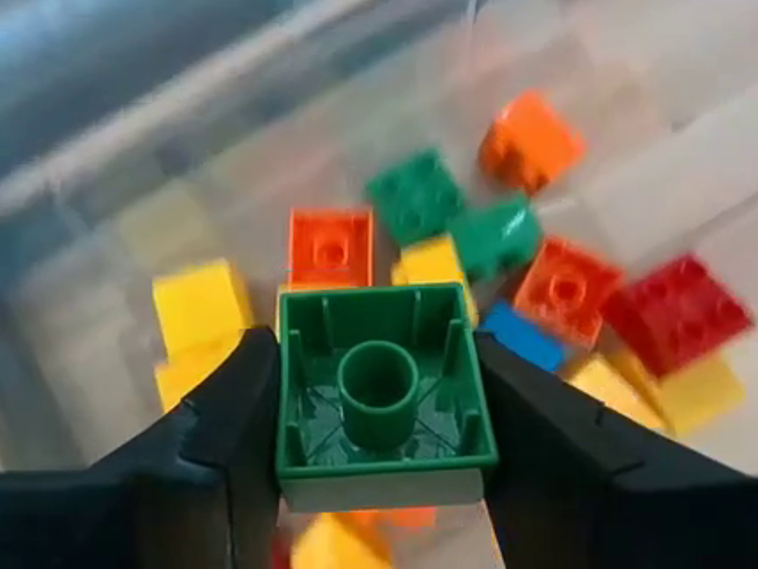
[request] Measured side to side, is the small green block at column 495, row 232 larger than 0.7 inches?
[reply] yes
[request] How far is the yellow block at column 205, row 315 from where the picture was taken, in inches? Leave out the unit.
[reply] 8.5
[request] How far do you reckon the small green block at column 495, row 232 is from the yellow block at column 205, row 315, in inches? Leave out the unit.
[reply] 4.4
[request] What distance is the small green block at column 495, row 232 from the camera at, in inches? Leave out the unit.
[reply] 8.3
